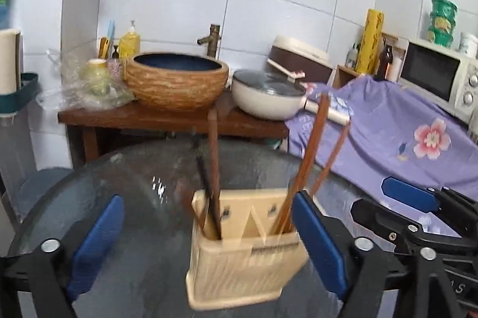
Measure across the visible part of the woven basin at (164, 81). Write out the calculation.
True size ≈ 34.2 cm
Edges: (126, 77), (224, 85)
Apparent size = sqrt((224 - 126)^2 + (85 - 77)^2) = 98 px
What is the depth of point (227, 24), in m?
1.113
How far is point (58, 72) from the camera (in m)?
0.717
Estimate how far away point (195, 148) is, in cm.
65.3
